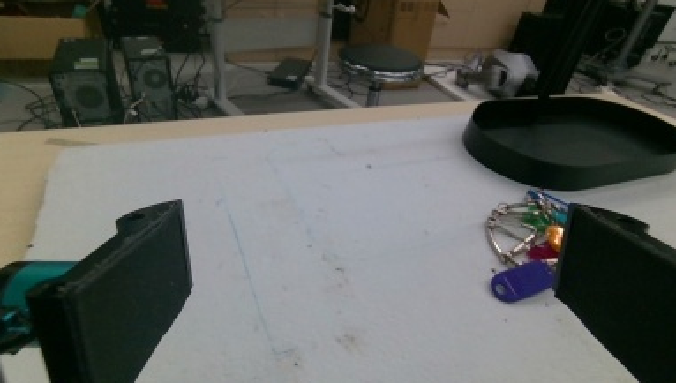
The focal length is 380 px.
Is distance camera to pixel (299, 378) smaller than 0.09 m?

No.

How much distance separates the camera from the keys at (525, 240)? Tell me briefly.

Roughly 0.311 m from the viewpoint.

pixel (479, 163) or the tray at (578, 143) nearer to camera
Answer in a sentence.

Pixel (479, 163) is the nearer one.

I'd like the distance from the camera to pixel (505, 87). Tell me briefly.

Depth: 2.392 m.

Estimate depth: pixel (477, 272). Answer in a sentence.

I'd say 0.280 m.

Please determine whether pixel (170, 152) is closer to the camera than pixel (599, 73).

Yes.

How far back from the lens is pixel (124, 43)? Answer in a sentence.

Pixel (124, 43) sits about 1.616 m away.

